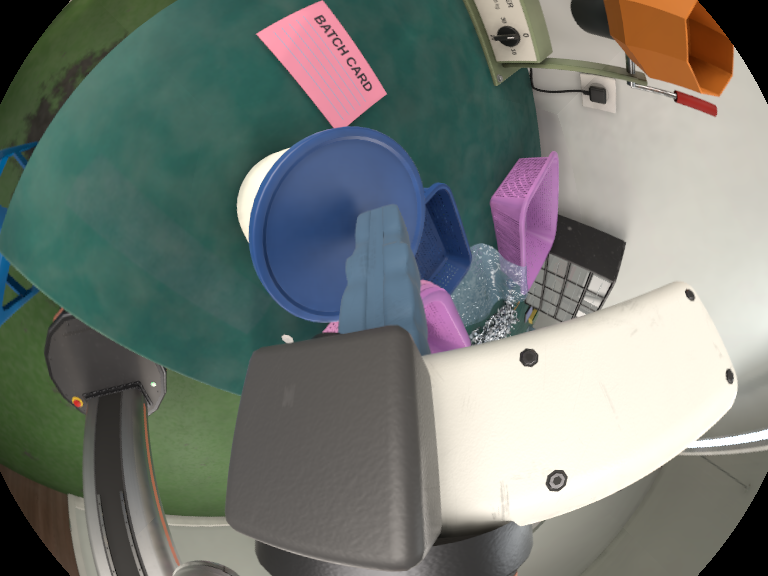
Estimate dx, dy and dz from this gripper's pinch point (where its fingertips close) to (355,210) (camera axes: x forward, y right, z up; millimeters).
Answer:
(3, -16, 9)

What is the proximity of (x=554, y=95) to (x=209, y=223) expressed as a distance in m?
0.71

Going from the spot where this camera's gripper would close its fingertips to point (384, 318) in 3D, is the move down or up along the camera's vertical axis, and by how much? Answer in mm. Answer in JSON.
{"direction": "down", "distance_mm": 43}

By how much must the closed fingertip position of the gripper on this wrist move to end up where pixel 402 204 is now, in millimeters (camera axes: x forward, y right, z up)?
(23, 11, 19)

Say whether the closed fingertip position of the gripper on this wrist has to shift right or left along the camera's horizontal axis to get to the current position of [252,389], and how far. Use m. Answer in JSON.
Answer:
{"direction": "left", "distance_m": 0.023}

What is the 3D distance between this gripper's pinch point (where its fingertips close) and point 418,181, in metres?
0.05

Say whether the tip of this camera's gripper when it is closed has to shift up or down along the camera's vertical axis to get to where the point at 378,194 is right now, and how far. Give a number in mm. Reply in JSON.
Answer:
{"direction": "up", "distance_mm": 20}

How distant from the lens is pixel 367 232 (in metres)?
0.11

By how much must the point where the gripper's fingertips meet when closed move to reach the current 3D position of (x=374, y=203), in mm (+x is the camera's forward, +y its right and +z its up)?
(9, -6, 15)

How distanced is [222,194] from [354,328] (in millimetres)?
175

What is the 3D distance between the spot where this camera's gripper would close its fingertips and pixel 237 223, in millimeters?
139

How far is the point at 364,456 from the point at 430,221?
13.76 inches

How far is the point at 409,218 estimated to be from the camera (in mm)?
165

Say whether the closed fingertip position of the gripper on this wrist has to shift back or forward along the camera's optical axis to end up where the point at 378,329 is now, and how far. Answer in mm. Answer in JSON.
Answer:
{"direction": "back", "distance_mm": 95}

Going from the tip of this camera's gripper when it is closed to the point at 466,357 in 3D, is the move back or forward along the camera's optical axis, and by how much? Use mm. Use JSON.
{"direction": "back", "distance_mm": 81}

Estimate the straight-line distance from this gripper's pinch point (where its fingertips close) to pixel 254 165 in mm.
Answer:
135

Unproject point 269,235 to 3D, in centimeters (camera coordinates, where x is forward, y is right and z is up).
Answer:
(10.9, -5.3, 2.4)

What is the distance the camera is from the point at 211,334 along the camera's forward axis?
0.21 metres

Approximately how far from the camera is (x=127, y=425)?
387mm

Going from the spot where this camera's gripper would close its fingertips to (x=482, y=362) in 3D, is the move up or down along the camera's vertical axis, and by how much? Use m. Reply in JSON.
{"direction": "down", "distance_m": 0.049}
